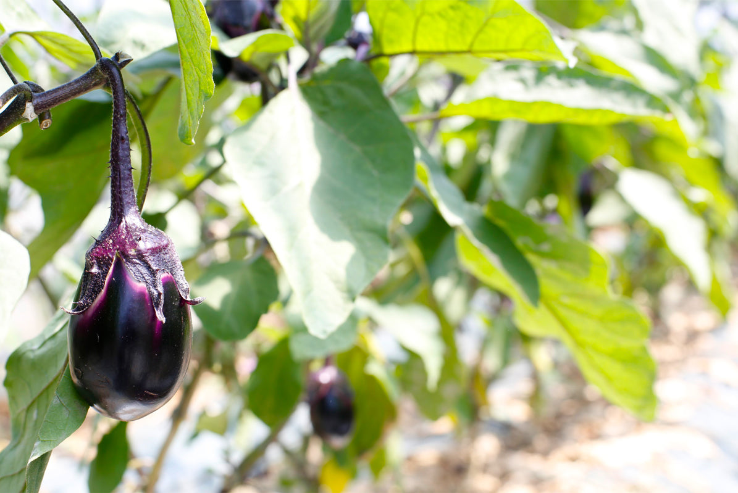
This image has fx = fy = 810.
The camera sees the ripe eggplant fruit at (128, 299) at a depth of 16 in.
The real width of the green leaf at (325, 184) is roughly 4 in.
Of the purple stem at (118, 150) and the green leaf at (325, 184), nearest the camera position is the purple stem.
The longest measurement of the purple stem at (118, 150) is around 3 in.
